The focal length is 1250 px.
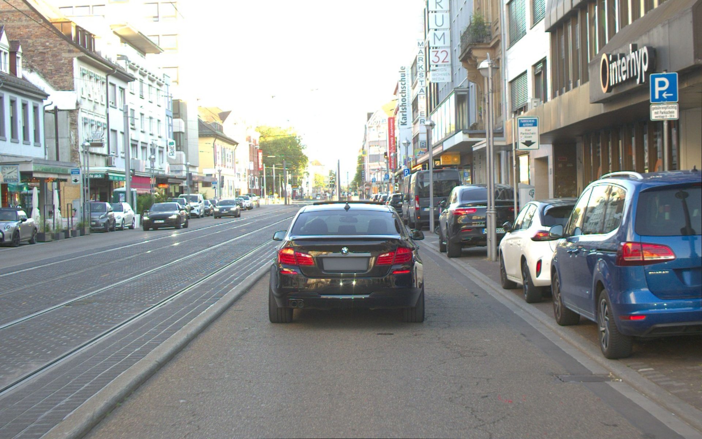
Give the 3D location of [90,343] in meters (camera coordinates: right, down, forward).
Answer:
(-2.67, 1.32, 12.95)

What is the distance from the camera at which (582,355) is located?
1232 centimetres

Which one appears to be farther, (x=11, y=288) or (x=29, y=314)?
(x=11, y=288)

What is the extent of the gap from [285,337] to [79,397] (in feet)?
15.3

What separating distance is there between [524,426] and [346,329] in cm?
616

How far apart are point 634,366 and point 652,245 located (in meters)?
1.18

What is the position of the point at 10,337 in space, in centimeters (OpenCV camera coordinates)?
(-371, 133, 1375)

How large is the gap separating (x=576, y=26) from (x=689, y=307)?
27.9 metres

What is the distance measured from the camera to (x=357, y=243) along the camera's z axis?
46.0 ft

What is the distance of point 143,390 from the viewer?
9.83 m

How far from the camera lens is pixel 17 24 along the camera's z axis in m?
63.6

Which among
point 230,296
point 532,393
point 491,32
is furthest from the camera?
point 491,32

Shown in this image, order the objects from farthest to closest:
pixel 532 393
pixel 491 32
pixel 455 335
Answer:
pixel 491 32 → pixel 455 335 → pixel 532 393

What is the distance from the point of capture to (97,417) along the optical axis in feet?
27.6

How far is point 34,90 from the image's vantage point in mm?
63581

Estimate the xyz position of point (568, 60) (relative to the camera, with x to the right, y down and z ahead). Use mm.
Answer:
(7062, -4938, 40212)

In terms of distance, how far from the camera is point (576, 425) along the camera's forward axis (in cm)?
867

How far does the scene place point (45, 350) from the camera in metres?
12.4

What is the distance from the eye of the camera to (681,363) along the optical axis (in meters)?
11.3

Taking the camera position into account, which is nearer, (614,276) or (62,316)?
(614,276)

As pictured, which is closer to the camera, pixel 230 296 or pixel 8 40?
pixel 230 296

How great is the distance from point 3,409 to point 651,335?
18.1ft

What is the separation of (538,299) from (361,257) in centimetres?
433
